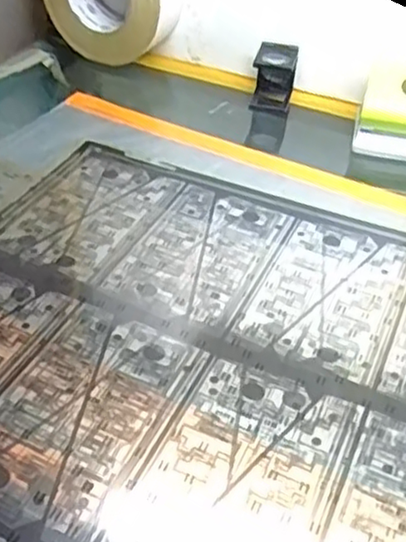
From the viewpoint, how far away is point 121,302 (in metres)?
0.43

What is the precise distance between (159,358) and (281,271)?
124 millimetres

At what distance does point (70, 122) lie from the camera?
62.6 centimetres

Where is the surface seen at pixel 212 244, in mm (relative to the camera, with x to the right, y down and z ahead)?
(7, -20, 491)

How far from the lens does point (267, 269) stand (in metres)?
0.47

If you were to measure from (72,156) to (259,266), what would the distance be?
213 millimetres

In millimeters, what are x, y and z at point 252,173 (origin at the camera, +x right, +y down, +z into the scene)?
(44, -86, 588)

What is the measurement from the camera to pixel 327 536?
1.023 feet

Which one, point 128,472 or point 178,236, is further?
point 178,236

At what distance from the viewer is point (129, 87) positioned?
0.82 meters

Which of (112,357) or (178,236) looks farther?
(178,236)

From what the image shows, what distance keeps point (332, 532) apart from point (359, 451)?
5.4 cm

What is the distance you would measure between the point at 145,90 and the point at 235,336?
0.49 m

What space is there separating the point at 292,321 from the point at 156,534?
0.582 ft

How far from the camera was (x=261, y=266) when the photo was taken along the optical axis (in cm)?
47.5

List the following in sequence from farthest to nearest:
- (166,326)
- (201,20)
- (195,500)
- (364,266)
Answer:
(201,20)
(364,266)
(166,326)
(195,500)

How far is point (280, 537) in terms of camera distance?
0.31 meters

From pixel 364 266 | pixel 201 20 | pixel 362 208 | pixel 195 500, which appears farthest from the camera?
pixel 201 20

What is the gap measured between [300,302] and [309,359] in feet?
0.18

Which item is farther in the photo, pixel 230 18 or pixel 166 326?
pixel 230 18

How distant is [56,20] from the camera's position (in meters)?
0.72

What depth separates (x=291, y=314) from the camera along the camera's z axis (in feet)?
1.44

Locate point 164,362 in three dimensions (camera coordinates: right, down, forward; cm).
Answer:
(-2.4, 5.6, 39.6)
